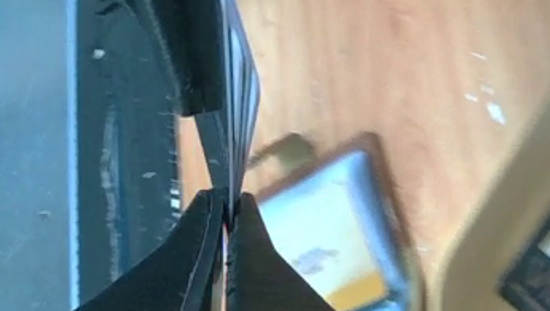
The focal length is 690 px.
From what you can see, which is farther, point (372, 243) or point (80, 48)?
point (80, 48)

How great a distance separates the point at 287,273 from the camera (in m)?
0.10

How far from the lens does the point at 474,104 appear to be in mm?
293

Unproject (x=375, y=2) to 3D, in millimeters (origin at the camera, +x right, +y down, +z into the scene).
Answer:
(50, -76, 338)

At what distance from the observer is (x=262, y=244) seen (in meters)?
0.11

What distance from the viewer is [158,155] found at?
17.74 inches

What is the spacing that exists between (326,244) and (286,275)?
0.22 meters

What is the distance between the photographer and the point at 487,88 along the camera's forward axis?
0.29m

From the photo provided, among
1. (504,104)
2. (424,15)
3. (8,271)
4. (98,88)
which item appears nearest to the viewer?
(504,104)

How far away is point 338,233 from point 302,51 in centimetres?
10.8

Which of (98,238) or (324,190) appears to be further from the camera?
(98,238)

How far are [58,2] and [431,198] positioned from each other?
16.12 inches

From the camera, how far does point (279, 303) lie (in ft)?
0.28

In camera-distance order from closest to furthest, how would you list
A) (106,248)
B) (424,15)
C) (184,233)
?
1. (184,233)
2. (424,15)
3. (106,248)

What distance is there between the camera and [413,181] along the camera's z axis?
309 mm

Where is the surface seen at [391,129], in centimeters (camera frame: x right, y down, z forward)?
(5.4, -1.2, 32.2)

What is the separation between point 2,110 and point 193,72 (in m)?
0.56

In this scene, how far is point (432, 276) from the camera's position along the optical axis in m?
0.30

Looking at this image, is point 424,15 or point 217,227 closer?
point 217,227

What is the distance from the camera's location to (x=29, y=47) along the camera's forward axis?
616mm

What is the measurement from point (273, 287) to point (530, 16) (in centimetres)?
22.7

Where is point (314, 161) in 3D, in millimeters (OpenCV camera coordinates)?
(20, 3, 348)
